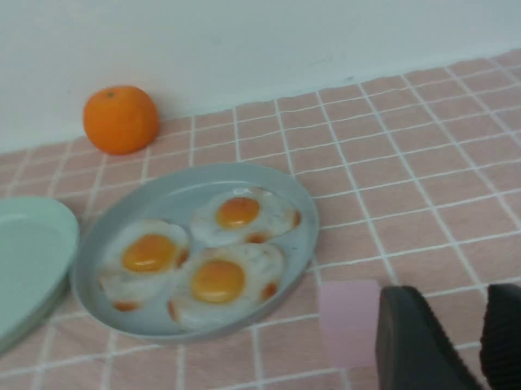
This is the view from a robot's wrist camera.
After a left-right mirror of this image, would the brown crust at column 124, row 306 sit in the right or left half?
Right.
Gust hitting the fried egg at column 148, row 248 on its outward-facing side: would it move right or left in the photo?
Right.
